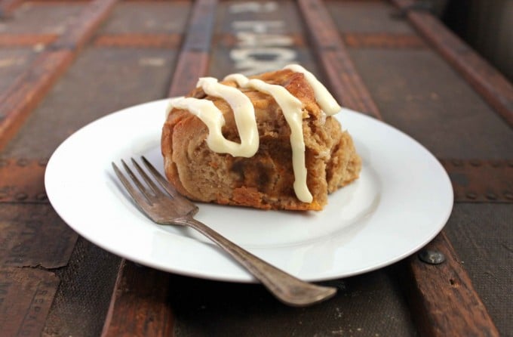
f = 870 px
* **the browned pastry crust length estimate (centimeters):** 10.0
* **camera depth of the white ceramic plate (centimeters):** 43.5
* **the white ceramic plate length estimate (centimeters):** 20.2
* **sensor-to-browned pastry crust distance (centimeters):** 45.9
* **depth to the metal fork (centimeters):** 43.5
